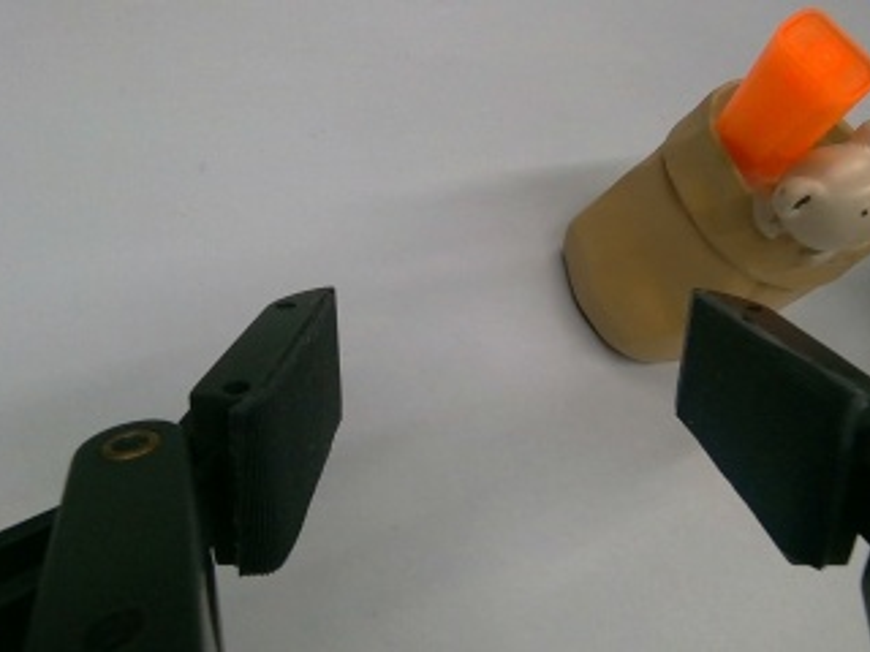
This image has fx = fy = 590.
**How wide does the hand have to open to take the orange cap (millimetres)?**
Width-wise, the orange cap comes in at 23 millimeters.

